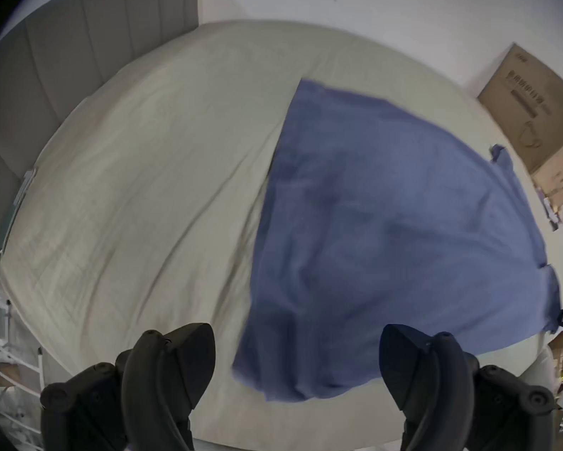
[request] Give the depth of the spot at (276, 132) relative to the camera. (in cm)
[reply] 20.6
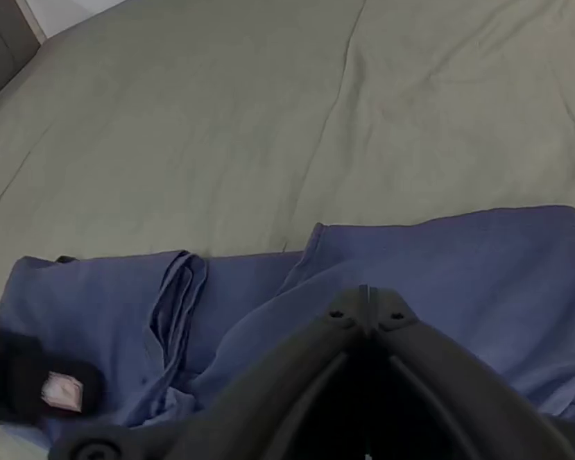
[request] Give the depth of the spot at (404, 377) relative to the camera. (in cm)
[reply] 7.5
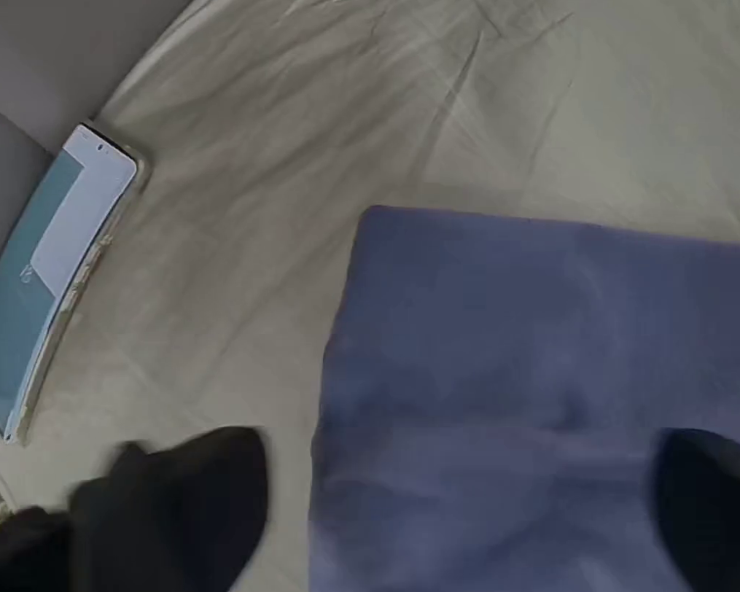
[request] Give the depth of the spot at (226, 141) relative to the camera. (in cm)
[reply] 18.3
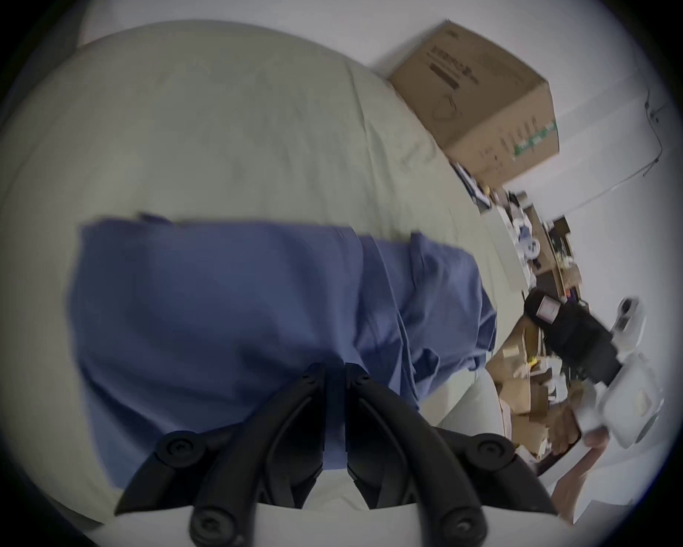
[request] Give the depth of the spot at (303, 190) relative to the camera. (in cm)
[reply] 19.0
